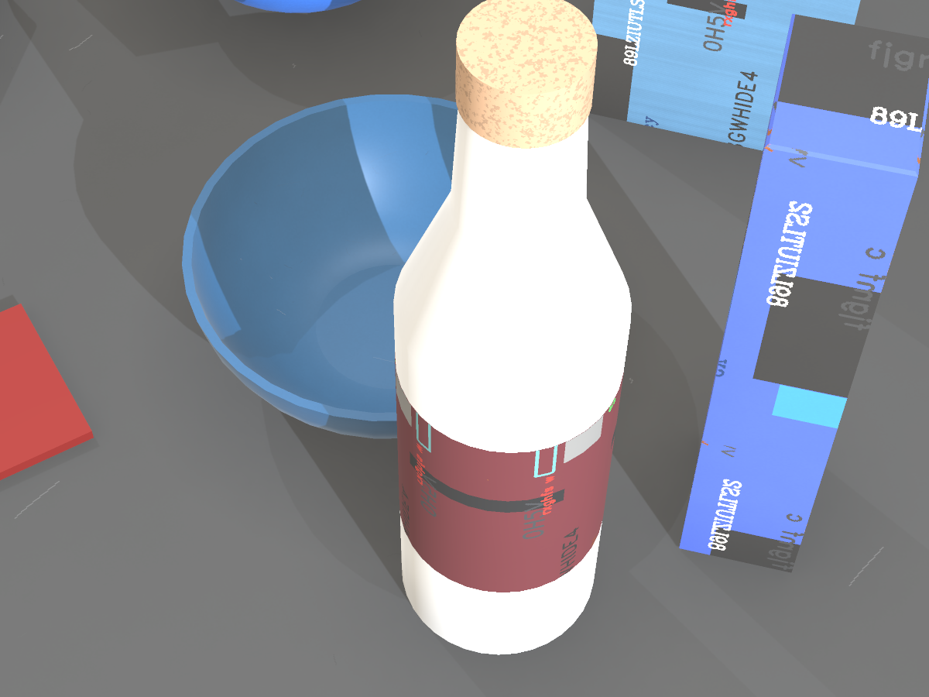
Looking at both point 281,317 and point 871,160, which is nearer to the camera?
point 871,160

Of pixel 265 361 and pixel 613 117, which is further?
pixel 613 117

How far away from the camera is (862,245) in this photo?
458 mm

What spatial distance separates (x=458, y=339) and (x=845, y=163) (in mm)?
100

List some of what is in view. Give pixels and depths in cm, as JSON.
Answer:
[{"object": "bottle", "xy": [510, 345], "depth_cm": 45.1}]

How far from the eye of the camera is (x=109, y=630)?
577mm

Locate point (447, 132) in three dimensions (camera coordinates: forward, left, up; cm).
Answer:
(64.6, 0.6, 7.3)

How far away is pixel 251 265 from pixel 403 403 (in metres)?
0.16

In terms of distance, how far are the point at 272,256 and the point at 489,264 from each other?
21.6 cm

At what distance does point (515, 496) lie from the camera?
49.7 cm

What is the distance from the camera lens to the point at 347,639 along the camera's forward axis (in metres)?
0.58

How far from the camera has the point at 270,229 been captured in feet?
2.11

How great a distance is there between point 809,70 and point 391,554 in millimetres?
219

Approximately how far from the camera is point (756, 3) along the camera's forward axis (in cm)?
63.4

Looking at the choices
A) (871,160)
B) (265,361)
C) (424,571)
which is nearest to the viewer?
(871,160)

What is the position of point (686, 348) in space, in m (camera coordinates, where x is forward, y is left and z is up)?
(0.640, -0.075, 0.000)

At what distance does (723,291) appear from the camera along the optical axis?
0.65m

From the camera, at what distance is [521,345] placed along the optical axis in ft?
1.48
